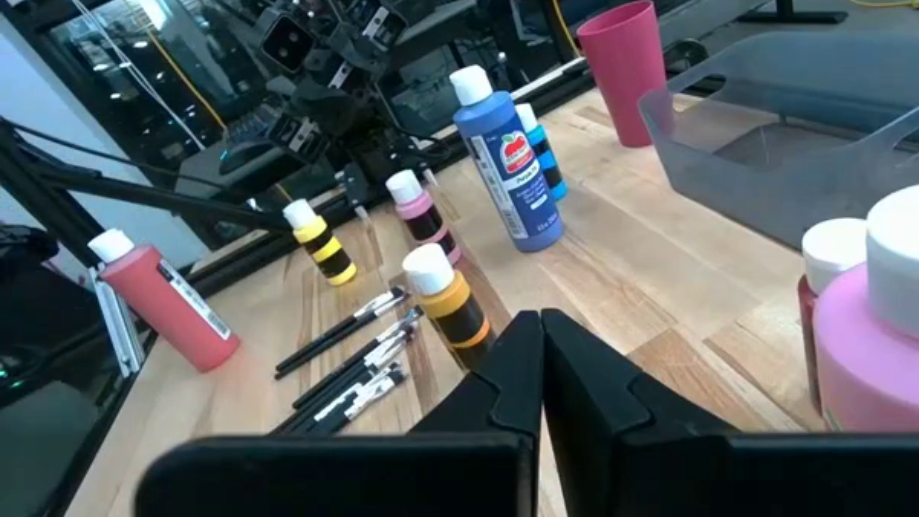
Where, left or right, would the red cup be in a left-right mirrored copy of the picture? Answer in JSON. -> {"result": "left"}
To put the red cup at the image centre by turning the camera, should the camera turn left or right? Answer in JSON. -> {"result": "right"}
